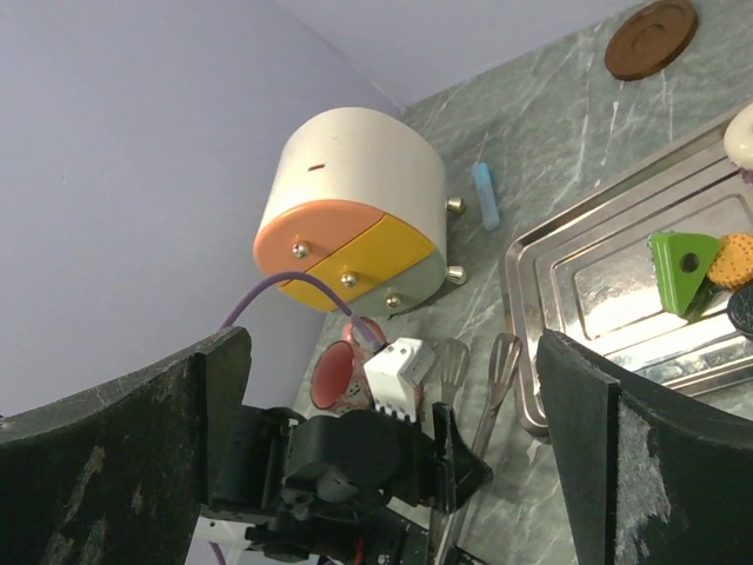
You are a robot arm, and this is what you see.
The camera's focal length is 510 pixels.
### The gripper must shift which way to line up with the steel tray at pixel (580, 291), left or right?
right

### I need the distance between the fingertips and the orange biscuit. (in cm)
40

